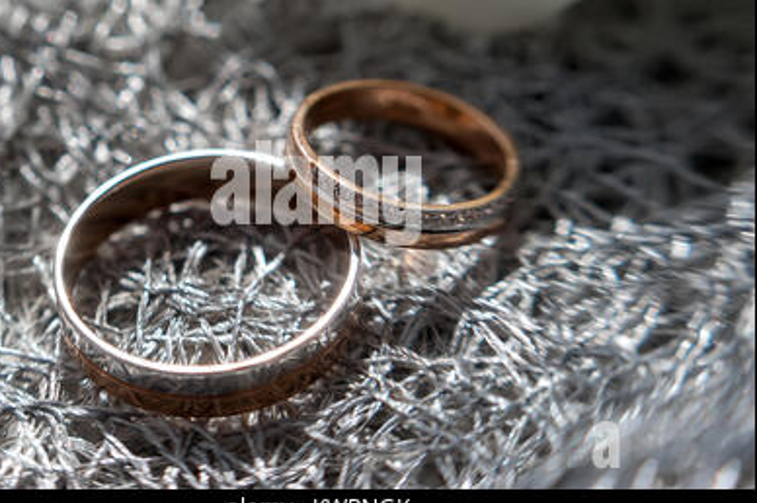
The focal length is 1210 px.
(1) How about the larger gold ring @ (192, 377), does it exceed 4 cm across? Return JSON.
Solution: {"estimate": false}
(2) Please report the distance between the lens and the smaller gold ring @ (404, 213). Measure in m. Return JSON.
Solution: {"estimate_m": 0.092}
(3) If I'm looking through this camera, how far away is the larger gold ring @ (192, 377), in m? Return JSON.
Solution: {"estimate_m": 0.083}
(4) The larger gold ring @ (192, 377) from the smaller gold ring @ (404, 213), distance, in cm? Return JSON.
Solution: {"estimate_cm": 2.1}
